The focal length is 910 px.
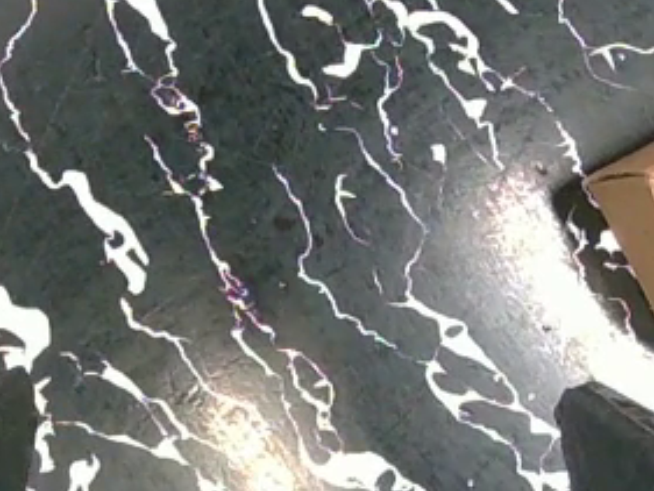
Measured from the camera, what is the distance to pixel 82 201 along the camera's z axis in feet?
1.12

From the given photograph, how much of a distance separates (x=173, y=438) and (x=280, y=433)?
0.133 ft

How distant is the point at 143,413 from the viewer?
34.0 centimetres

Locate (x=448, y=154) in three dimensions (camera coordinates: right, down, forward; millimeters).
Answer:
(45, -33, 339)

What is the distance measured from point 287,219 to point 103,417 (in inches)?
4.03

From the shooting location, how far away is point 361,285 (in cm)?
33.9

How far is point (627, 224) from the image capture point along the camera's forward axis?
31.0 cm

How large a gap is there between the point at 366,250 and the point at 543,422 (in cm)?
9.2

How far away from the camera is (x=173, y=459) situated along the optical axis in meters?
0.34

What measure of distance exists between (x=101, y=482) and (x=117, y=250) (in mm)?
89

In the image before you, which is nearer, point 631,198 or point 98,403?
point 631,198

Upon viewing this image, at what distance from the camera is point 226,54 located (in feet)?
1.12

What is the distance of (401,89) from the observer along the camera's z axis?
339mm

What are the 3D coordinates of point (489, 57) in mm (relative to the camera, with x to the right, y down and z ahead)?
(60, -69, 338)

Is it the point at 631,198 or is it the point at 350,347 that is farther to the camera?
the point at 350,347

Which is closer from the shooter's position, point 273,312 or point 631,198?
point 631,198

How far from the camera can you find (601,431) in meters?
0.13

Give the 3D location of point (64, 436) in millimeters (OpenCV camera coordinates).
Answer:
(-100, 73, 341)

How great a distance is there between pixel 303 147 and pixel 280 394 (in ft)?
0.30

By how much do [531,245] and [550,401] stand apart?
0.192 ft

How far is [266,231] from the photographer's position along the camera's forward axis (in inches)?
13.38
